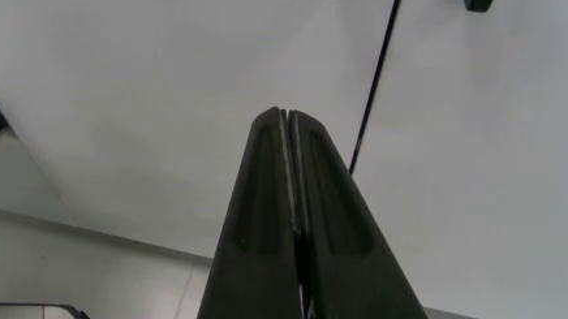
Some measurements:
Query: Where along the depth axis is the spot at pixel [512, 60], counting from the camera? [inches]
Result: 10.7 in
Query: Relative to the camera, is the spot at pixel [418, 168] nearer than the spot at pixel [151, 14]?
Result: no
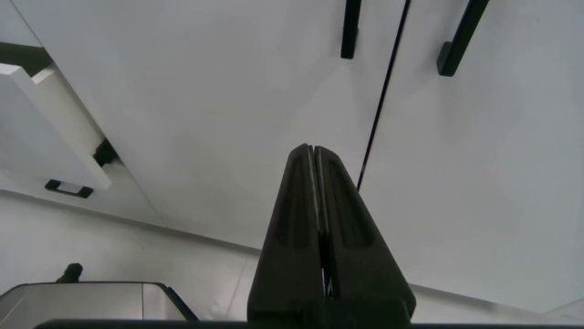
Query: Where along the depth axis is the spot at pixel [136, 19], counting from the camera? [inches]
Result: 10.6 in
Query: Relative to the camera, is the spot at pixel [230, 306] nearer than the spot at pixel [169, 48]?
Result: no
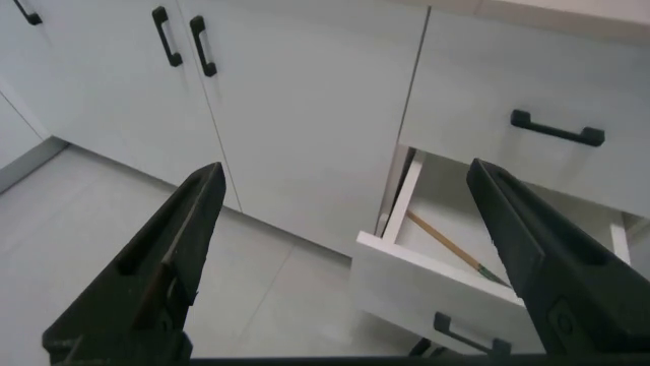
Query: Where along the depth axis is the spot at pixel [136, 20], counting from the camera? [inches]
Result: 21.6 in
Query: Relative to the camera, is the spot at pixel [171, 51] nearer than the spot at pixel [448, 285]?
Result: no
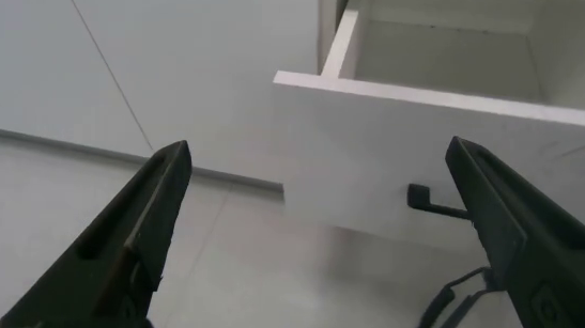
Query: Where along the depth axis is the spot at pixel [351, 169], counting from the camera? [inches]
Result: 13.5 in
Query: Relative to the camera, is the spot at pixel [437, 127] nearer than the spot at pixel [399, 17]?
Result: yes
